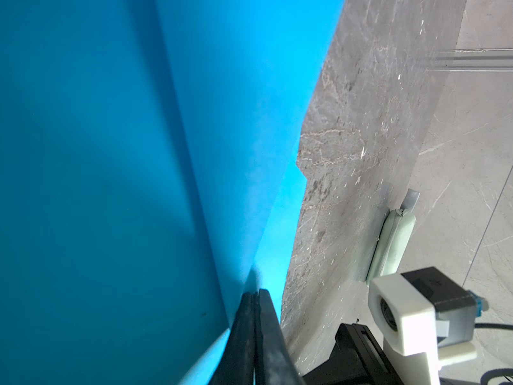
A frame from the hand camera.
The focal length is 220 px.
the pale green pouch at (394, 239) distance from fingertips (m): 0.41
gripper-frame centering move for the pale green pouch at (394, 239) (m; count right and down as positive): [0.26, 0.18]
